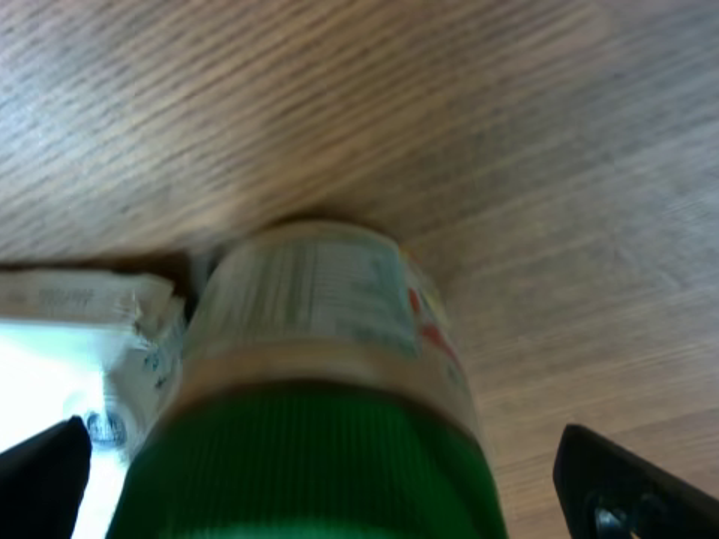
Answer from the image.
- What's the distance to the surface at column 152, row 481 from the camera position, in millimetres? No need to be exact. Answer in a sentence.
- The surface at column 152, row 481 sits about 66mm away.
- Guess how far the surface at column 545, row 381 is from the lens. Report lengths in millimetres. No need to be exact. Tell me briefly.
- 157mm.
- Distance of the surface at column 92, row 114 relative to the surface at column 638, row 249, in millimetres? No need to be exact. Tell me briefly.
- Roughly 143mm in a straight line.
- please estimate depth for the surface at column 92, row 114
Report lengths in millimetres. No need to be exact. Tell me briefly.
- Roughly 109mm from the viewpoint.
